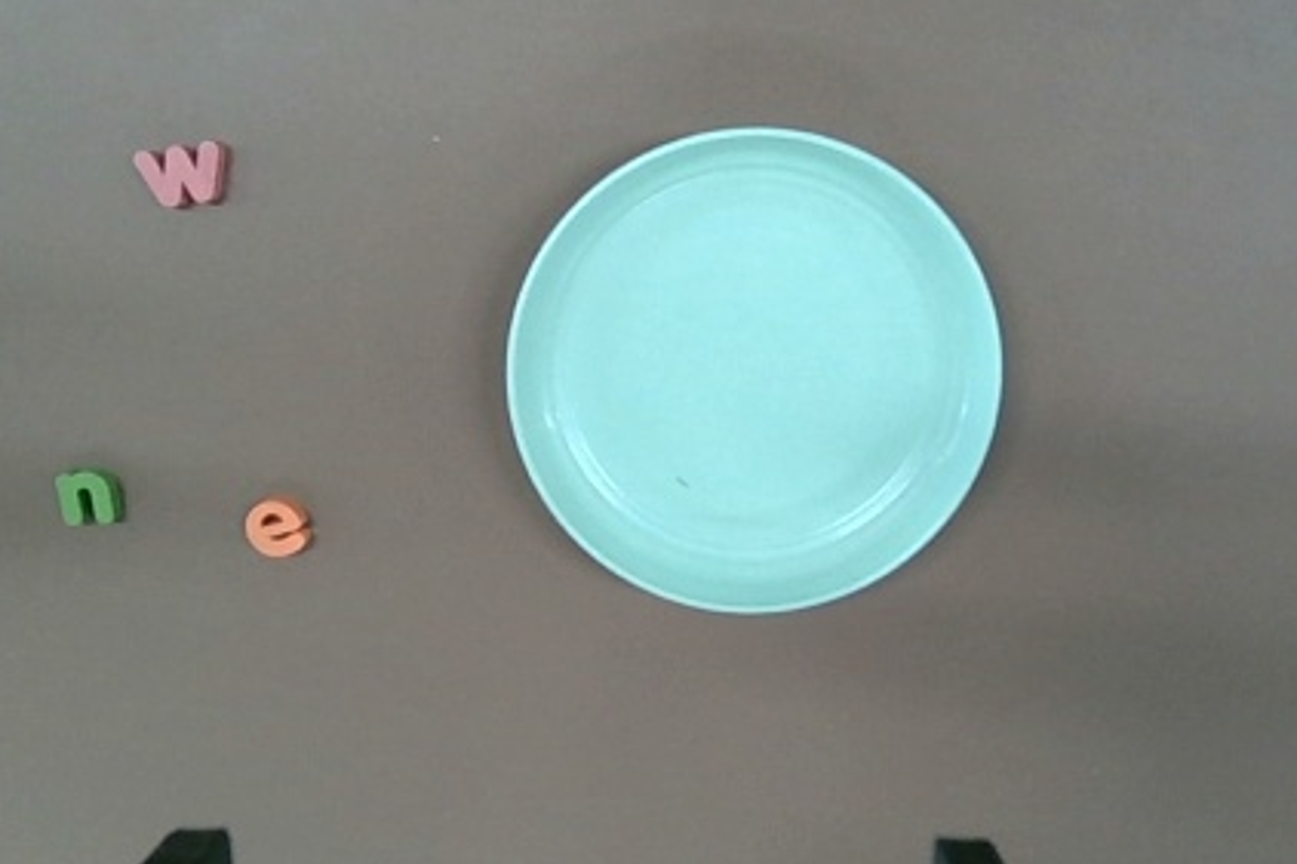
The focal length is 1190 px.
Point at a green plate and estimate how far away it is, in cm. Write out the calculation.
Position in the image: (754, 370)
Edges: (505, 372), (1003, 372)
Apparent size = 1003 - 505 = 498 px
True size: about 19.9 cm
Distance = focal length * true size / apparent size = 1190 * 19.9 / 498 = 47.6 cm
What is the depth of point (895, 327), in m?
0.487
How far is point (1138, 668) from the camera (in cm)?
52.9
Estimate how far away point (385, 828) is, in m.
0.563
